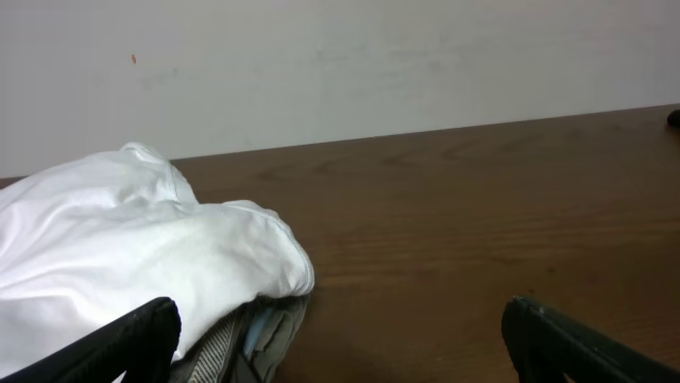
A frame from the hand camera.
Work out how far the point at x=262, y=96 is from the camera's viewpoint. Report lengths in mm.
574
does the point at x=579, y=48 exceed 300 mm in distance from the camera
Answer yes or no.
Yes
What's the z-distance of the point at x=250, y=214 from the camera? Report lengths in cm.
26.3
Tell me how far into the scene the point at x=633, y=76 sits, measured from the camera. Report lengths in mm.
662
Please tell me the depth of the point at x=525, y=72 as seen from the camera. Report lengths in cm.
62.5
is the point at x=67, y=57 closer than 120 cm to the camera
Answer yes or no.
Yes
